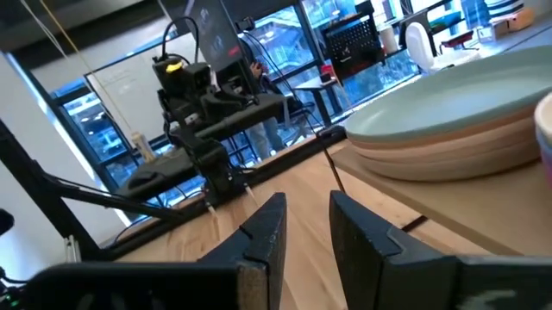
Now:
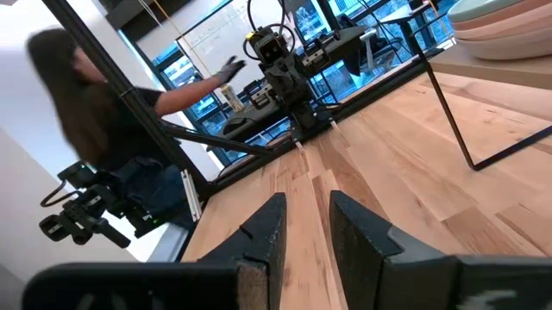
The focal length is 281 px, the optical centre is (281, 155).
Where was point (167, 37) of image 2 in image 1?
[73, 71]
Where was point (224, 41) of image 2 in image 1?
[142, 85]
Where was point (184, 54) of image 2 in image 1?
[92, 91]
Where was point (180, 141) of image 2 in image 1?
[69, 202]
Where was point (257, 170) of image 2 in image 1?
[163, 235]
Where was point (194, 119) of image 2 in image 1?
[96, 162]
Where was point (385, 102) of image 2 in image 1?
[297, 172]
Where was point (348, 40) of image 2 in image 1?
[265, 107]
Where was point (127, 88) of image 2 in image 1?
[2, 135]
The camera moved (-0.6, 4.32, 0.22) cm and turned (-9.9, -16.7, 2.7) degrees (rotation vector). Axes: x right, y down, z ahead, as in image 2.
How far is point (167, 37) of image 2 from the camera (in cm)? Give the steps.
Same point in image 1: (73, 71)
Lens distortion: small
Corrected for the turn = (73, 71) rotated by (9.9, 16.7, -2.7) degrees = (168, 40)
Disparity in y = 40 − 37 = 3 px, too small to triangulate
Depth ≈ 336.0 cm
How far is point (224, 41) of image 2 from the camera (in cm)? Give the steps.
Same point in image 1: (142, 85)
Lens distortion: small
Corrected for the turn = (142, 85) rotated by (9.9, 16.7, -2.7) degrees = (225, 45)
Disparity in y = 45 − 41 = 4 px, too small to triangulate
Depth ≈ 323.6 cm
